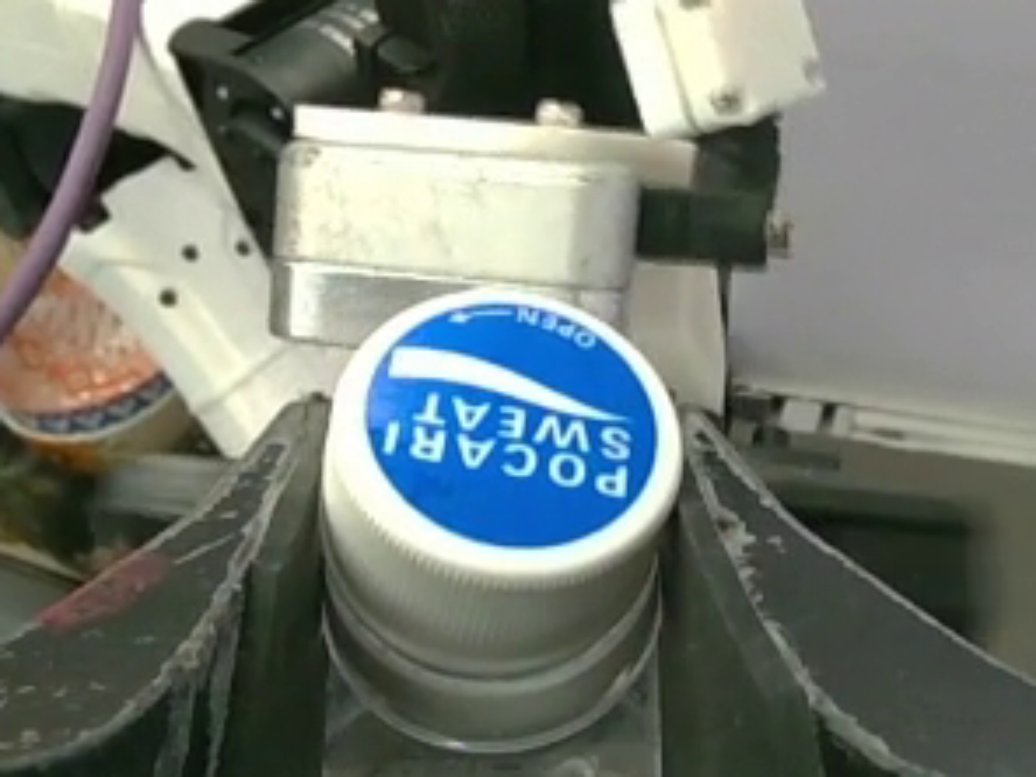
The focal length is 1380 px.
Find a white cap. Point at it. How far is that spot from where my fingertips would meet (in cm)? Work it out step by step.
Where the fingertips would meet: at (507, 436), depth ≈ 14.9 cm
White cap: at (498, 439), depth ≈ 11.4 cm
Forward = object depth - fingertip depth = 11.4 - 14.9 = -3.5 cm
Right of the fingertips ≈ 0.0 cm
Down from the fingertips ≈ -0.4 cm
Distance = √(forward² + right² + down²) = √((-3.5)² + 0.0² + (-0.4)²) = 3.5 cm
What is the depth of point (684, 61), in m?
0.161
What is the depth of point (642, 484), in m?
0.114
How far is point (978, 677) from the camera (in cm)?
7.9
